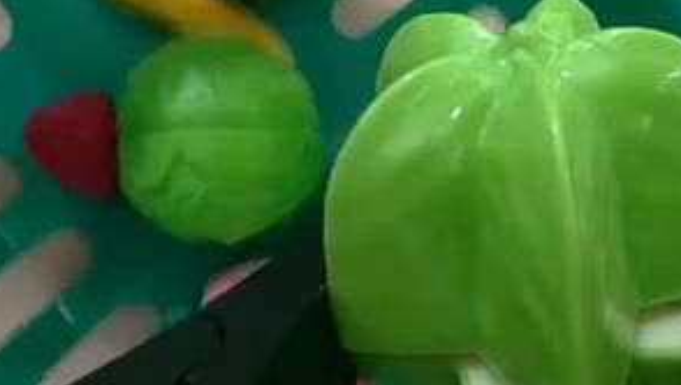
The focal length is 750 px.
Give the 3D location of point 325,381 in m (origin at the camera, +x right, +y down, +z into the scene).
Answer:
(-0.001, 0.020, 0.085)

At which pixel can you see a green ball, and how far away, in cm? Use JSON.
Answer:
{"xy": [221, 140], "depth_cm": 18.1}

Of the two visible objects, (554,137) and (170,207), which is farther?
(170,207)

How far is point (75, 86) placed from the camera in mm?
209

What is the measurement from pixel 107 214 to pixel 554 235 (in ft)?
0.542

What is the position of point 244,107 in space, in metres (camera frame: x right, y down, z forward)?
(-0.022, -0.020, 0.182)

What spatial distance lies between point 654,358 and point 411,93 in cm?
3.8

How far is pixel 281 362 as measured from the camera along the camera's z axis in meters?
0.071

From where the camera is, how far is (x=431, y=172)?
78 millimetres

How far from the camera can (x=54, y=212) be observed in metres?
0.213

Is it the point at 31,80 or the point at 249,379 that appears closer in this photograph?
the point at 249,379

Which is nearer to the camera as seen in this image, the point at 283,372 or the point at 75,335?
the point at 283,372

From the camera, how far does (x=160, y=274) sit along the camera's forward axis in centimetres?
21.8

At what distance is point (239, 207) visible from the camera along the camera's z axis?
7.28 inches

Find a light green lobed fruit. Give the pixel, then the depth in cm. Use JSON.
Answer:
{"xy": [536, 233], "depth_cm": 7.3}

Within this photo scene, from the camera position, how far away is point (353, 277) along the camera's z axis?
8.4 centimetres

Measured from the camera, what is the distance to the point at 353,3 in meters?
0.216

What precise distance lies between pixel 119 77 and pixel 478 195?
0.156 metres
